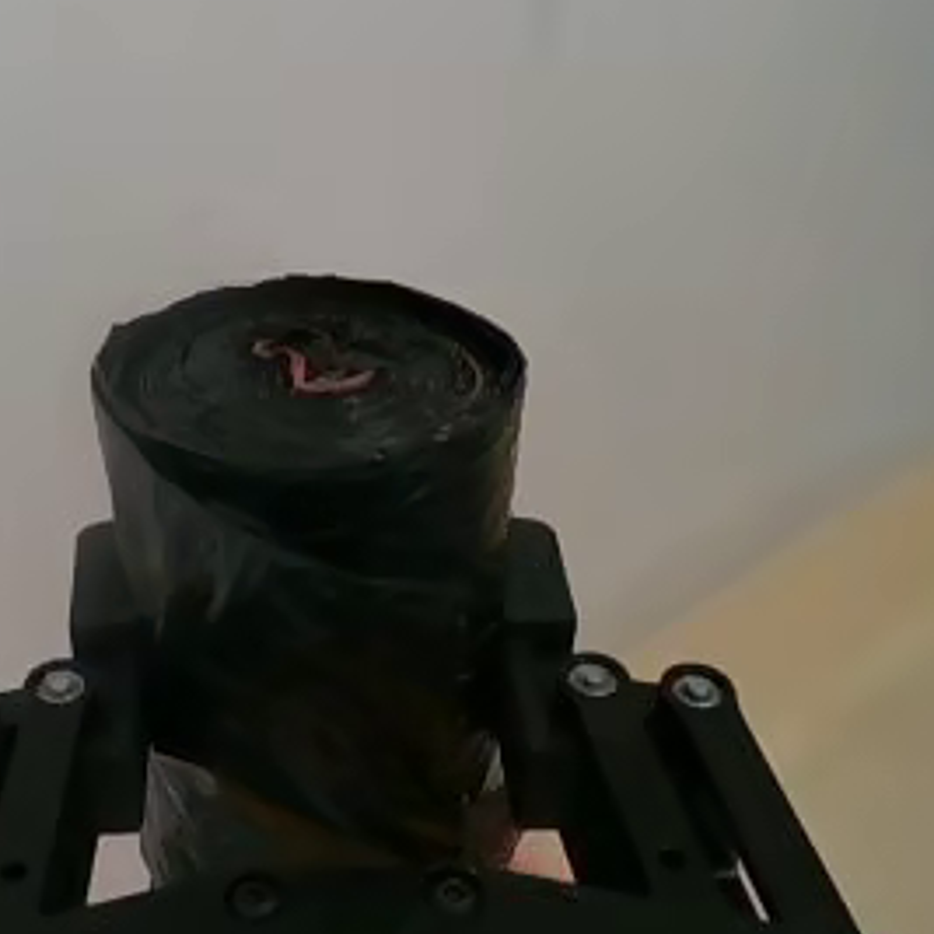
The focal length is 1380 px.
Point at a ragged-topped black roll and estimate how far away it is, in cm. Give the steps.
Location: (306, 435)
Opposite edges: (132, 585), (498, 561)
Apparent size = sqrt((498 - 132)**2 + (585 - 561)**2) = 367 px
Real size ~ 4.2 cm
Depth = focal length * real size / apparent size = 1380 * 4.2 / 367 = 15.8 cm
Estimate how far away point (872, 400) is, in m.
0.73
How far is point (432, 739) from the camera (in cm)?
15.7
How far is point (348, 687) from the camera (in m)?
0.15
